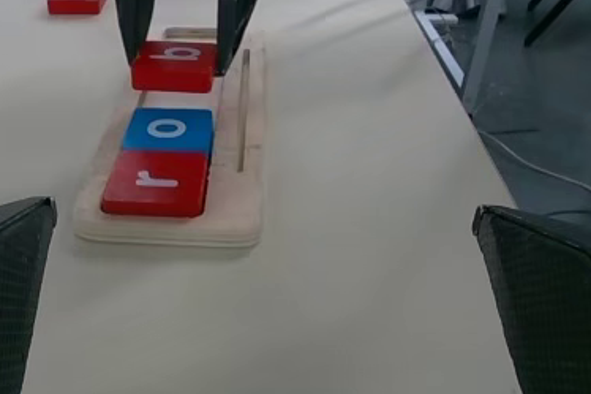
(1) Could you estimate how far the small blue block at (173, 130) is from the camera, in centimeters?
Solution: 21.3 centimeters, roughly.
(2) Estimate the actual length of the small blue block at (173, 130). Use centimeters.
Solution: Around 2.9 centimeters long.
